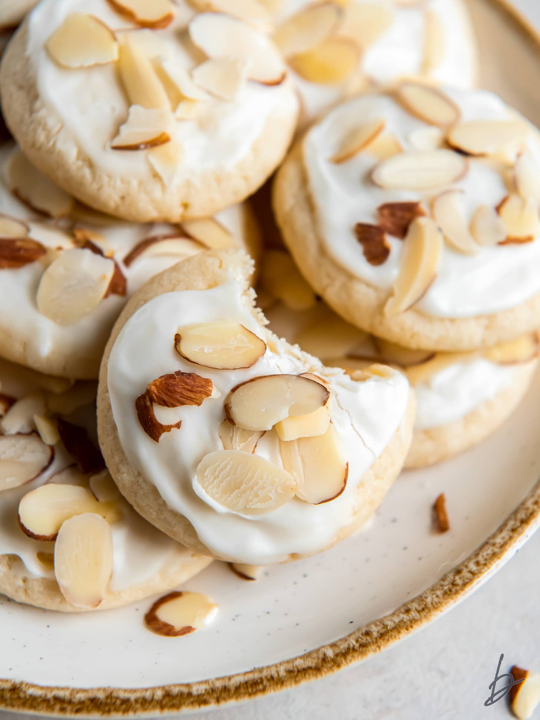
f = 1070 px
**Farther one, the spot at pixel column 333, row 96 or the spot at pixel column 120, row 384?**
The spot at pixel column 333, row 96

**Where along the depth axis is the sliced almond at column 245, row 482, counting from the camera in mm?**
About 202 millimetres

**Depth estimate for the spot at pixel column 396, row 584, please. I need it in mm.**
About 228 millimetres

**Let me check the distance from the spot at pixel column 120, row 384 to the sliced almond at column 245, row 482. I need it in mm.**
About 31 millimetres

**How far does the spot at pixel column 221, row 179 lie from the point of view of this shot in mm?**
About 235 millimetres

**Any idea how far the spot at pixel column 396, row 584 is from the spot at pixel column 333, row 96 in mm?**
About 116 millimetres

